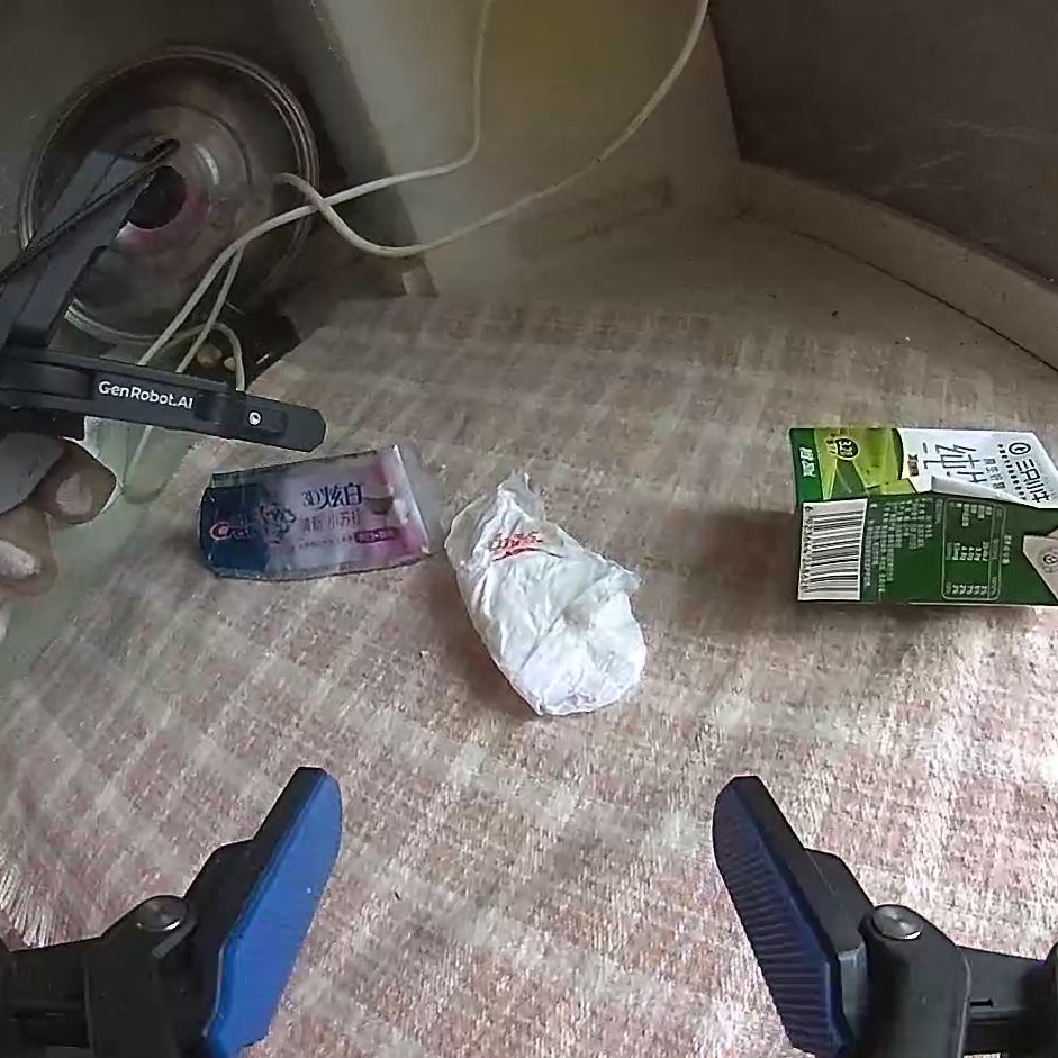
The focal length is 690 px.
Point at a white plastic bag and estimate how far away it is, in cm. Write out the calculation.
Location: (548, 604)
Edges: (485, 644), (604, 559)
Apparent size = √((604 − 485)² + (644 − 559)²) = 146 px
Physical size ≈ 5.8 cm
Depth = focal length × physical size / apparent size = 690 × 5.8 / 146 = 27.4 cm
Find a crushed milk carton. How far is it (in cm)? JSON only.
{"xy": [904, 513], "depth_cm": 20.8}
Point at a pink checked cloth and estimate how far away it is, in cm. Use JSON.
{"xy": [523, 1056], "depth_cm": 16.3}
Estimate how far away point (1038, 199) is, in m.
0.257
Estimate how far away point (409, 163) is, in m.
0.393
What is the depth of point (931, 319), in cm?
35.1
